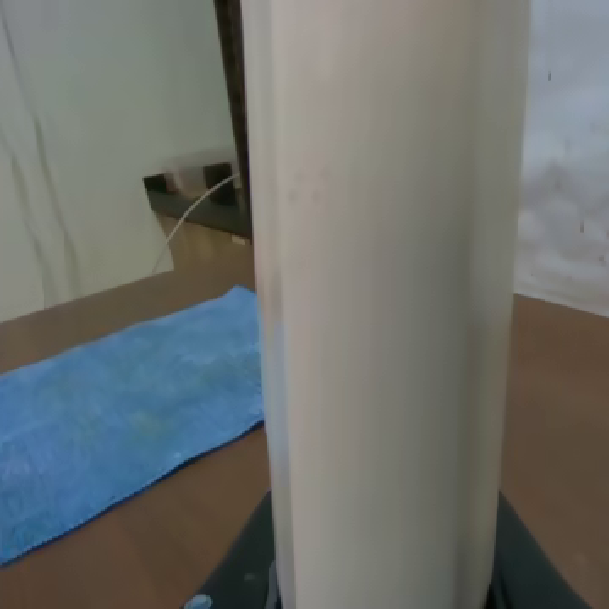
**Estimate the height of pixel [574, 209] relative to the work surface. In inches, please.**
It's 3.7 in up.

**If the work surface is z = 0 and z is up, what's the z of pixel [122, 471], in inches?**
It's 0.0 in up.

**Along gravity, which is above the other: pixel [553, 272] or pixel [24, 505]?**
It's pixel [553, 272].

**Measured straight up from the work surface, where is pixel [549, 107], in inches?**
Its height is 7.2 in.

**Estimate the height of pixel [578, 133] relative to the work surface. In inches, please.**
Its height is 6.3 in.

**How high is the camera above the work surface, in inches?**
It's 9.2 in up.

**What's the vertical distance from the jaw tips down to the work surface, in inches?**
I'd estimate 6.6 in.

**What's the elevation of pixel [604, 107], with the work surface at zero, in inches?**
Its height is 7.1 in.

